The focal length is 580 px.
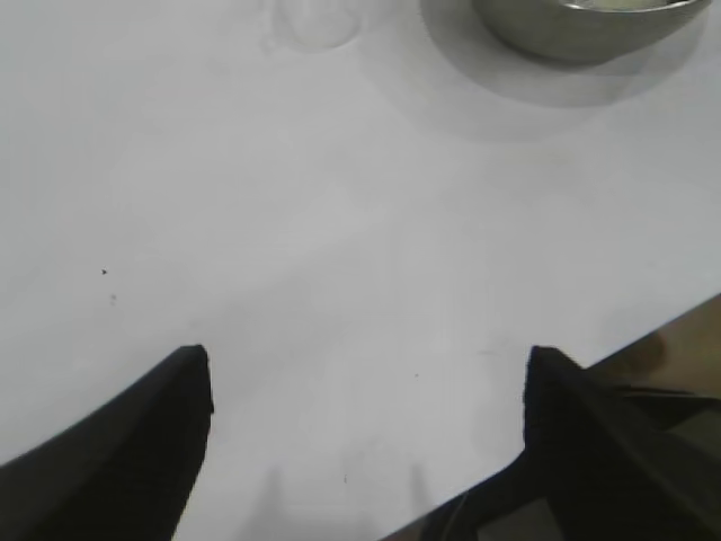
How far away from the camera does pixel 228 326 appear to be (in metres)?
0.359

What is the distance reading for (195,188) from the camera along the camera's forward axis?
1.311 feet

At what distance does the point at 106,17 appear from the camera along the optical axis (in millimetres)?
463

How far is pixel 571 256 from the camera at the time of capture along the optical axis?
0.368 metres

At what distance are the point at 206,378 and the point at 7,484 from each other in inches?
1.99

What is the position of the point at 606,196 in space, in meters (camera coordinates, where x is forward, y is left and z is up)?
(0.383, -0.156, 0.039)

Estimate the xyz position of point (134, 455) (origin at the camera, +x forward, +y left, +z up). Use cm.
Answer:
(8.7, 3.5, -3.0)

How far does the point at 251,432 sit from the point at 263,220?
0.136 meters

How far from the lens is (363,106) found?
420 millimetres

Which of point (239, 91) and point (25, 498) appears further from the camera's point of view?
point (239, 91)

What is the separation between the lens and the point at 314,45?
44.4cm

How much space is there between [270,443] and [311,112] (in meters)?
0.229

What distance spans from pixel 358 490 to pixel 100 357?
0.572 feet

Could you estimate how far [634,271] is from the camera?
362mm

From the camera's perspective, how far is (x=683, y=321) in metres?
0.349

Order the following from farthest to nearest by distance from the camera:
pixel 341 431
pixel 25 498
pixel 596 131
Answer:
pixel 596 131
pixel 341 431
pixel 25 498

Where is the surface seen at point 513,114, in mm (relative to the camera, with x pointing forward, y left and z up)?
(412, -102, 100)

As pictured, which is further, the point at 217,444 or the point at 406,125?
the point at 406,125

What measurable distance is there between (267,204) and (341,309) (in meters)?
0.091

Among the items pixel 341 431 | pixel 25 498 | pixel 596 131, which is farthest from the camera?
pixel 596 131

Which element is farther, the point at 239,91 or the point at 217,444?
the point at 239,91

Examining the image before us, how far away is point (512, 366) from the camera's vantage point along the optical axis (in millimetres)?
341

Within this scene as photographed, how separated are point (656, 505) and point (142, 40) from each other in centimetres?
47.8
